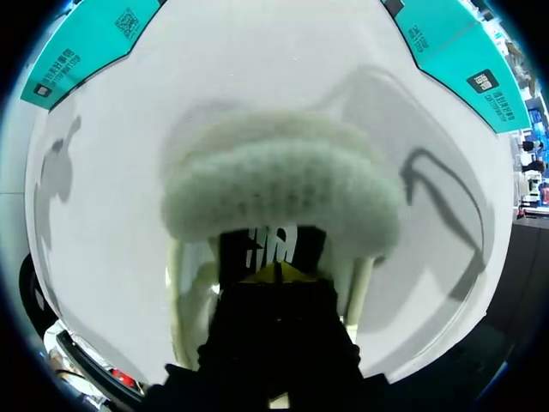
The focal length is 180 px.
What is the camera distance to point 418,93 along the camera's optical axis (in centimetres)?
14.6

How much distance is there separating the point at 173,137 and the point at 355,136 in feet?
0.52

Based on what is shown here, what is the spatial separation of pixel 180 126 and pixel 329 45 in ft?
0.57

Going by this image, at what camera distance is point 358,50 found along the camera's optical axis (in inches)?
5.53

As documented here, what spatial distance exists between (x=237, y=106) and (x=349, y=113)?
9.8 centimetres

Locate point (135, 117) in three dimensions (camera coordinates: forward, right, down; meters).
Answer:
(0.130, -0.147, -0.083)

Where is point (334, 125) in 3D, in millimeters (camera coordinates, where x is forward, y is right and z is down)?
(141, 48, -61)

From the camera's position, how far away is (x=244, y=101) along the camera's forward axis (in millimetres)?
137

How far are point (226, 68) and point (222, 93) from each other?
31 mm

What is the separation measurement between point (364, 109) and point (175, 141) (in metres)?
0.17

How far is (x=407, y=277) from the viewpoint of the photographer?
151 millimetres

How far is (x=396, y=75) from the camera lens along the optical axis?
14.4 cm

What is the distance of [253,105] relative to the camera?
0.14 m

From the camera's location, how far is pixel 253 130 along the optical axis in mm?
137

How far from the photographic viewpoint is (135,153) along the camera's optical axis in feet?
0.43

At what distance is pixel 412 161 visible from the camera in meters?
0.15

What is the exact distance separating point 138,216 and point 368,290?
0.23 metres

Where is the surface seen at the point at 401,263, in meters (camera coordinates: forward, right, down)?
(0.150, 0.130, 0.070)
